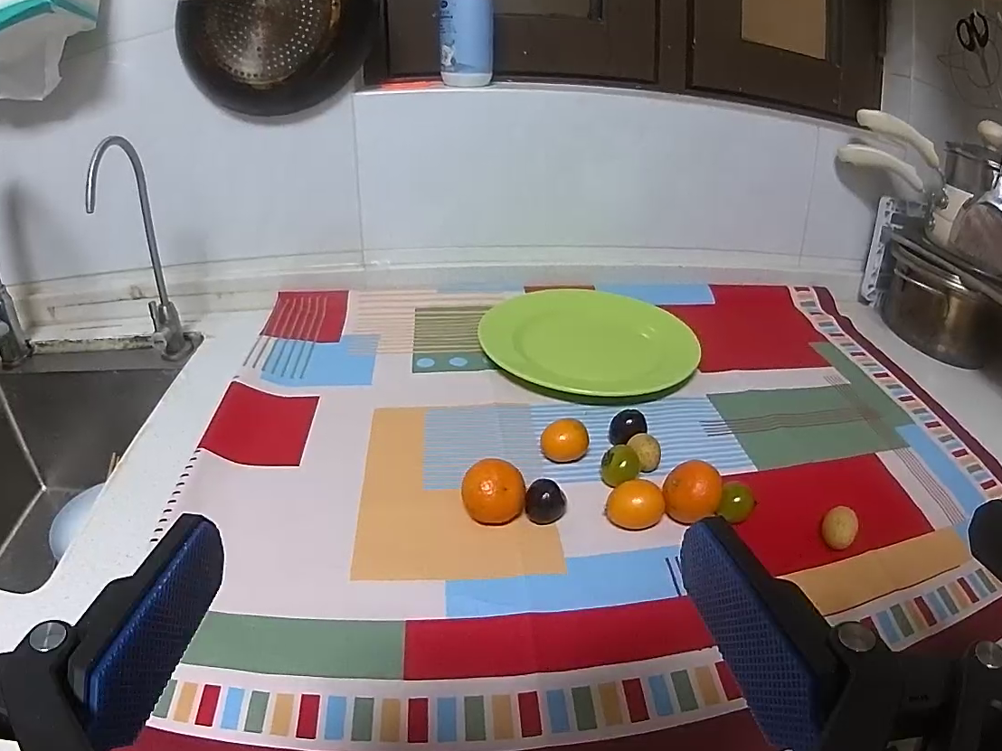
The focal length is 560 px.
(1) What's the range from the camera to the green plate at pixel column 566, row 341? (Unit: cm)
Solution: Approx. 55.1 cm
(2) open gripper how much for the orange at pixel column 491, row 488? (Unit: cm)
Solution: Approx. 4.0 cm
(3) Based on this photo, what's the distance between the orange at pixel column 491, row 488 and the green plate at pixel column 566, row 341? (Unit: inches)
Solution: Approx. 10.1 in
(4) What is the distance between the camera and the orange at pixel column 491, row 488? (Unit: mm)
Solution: Approx. 330 mm
